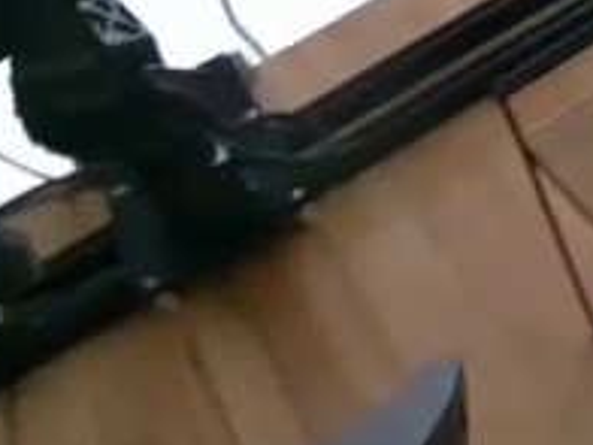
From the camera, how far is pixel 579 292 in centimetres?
53.3

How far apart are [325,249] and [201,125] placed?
0.112 metres

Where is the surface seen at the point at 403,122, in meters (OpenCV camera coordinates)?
(0.076, -0.069, 0.687)

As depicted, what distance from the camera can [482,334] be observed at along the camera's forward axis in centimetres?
54.9

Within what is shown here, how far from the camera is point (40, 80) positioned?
609 mm

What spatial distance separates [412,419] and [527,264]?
496mm

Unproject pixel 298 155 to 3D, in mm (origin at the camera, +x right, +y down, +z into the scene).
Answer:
(5, -46, 700)

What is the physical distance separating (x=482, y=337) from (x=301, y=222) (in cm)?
17.8

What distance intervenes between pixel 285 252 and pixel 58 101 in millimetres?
163

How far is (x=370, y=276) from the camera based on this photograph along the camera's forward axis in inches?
24.38

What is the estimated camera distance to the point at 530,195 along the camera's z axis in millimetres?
603

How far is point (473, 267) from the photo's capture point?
1.916 ft

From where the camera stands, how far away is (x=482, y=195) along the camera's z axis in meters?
0.622

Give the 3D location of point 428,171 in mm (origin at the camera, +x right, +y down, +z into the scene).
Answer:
(89, -35, 660)

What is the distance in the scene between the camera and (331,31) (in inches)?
32.25

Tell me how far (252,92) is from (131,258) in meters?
0.178

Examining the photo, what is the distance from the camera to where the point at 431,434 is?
8.3 cm
